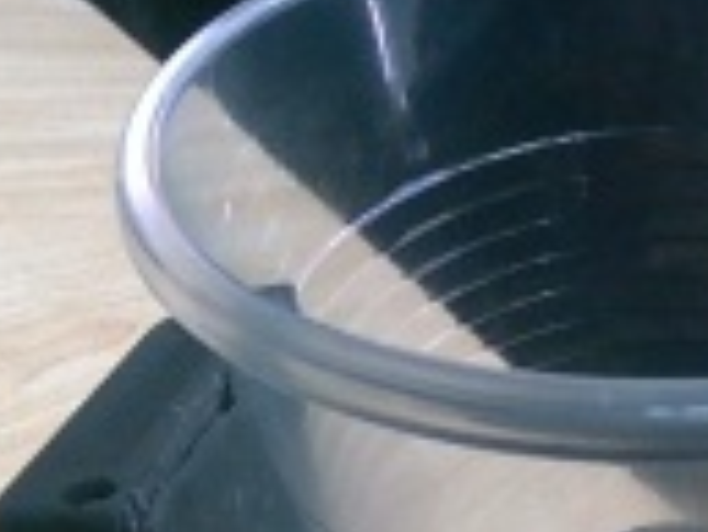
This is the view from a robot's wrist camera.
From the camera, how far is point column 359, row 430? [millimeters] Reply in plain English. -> The scene depth at point column 359, row 430 is 67mm.
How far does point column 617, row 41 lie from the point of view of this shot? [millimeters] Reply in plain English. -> In this image, the depth of point column 617, row 41 is roughly 116mm.
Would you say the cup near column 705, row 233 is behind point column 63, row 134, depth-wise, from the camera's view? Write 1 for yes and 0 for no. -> 0
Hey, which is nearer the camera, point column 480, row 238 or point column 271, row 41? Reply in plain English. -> Of point column 480, row 238 and point column 271, row 41, the camera is closer to point column 271, row 41.
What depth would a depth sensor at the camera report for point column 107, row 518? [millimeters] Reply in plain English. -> Point column 107, row 518 is at a depth of 75mm.
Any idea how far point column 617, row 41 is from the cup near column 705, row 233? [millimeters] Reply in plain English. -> Measured in 3D, the distance from point column 617, row 41 to the cup near column 705, row 233 is 23mm.
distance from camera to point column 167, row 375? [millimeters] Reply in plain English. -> From the viewpoint of this photo, point column 167, row 375 is 91mm away.
